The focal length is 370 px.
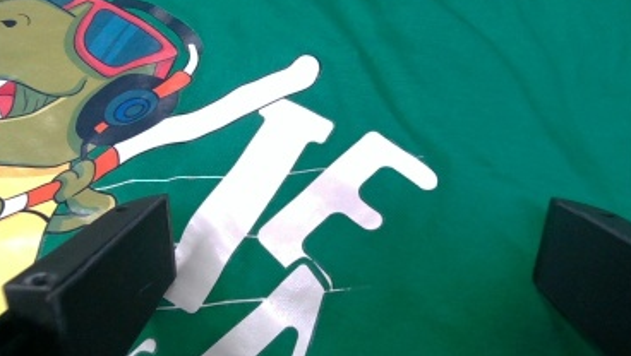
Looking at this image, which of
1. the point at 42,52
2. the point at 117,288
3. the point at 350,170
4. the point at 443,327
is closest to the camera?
the point at 117,288

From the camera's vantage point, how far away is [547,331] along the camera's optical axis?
0.289 feet

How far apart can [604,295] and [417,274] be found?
0.127ft

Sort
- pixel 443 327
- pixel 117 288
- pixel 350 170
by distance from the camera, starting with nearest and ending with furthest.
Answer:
1. pixel 117 288
2. pixel 443 327
3. pixel 350 170

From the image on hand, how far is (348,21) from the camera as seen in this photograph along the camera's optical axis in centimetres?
13.7

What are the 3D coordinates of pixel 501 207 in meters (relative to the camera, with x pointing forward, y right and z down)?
(0.103, 0.052, 0.008)

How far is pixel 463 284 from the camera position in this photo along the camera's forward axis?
0.09 m

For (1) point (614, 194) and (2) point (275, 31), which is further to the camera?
(2) point (275, 31)

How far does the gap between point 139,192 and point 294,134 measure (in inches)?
1.87

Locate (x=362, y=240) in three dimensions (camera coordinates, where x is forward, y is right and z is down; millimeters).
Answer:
(99, 13, 17)

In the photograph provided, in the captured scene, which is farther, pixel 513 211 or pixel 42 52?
pixel 42 52

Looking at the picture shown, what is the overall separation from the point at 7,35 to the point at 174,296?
0.393 ft

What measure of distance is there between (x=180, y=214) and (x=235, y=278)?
0.02 m

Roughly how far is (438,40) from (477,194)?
0.06 metres

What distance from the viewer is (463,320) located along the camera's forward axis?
0.292 ft

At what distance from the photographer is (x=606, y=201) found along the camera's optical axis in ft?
0.34

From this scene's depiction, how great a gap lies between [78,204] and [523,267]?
0.12 m

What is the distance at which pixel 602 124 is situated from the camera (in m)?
0.11

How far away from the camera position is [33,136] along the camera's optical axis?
0.375 ft

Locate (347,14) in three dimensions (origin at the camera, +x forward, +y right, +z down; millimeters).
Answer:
(139, 12, -61)

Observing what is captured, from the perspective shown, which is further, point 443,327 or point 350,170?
point 350,170

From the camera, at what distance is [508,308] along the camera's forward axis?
0.297ft

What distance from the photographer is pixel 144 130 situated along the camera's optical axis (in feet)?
0.38
